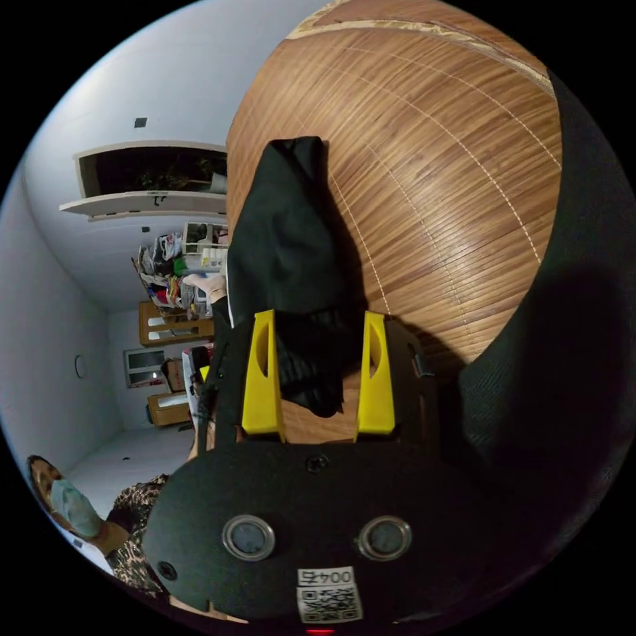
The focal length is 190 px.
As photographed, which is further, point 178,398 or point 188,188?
point 178,398

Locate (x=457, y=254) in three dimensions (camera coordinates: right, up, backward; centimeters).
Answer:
(11.0, 5.1, -12.1)

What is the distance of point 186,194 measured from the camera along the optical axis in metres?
1.28

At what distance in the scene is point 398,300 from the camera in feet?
0.56

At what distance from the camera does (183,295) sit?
2309mm

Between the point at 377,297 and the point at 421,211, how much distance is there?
0.310ft

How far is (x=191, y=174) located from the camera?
7.527 feet

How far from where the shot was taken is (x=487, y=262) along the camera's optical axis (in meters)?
0.10

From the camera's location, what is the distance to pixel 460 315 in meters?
0.12

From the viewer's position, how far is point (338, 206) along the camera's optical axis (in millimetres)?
217

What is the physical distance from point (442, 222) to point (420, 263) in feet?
0.13

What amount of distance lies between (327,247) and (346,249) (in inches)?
1.37

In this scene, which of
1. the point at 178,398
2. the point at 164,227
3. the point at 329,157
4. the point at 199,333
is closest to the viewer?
the point at 329,157

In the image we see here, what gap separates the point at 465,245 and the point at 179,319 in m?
5.22

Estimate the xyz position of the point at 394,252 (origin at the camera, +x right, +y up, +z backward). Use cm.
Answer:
(7.3, 6.3, -16.8)

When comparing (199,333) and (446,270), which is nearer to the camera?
(446,270)

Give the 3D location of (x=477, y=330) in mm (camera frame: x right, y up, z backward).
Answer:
(122, -9, -115)

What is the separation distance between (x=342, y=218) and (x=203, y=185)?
377.2 cm

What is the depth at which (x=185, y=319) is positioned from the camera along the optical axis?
4063mm

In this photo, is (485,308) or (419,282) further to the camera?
(419,282)

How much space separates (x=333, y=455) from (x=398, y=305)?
0.15 m

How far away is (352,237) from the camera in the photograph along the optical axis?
20.6cm

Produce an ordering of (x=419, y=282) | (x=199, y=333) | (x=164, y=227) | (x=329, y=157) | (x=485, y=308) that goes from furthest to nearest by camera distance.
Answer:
(x=199, y=333)
(x=164, y=227)
(x=329, y=157)
(x=419, y=282)
(x=485, y=308)
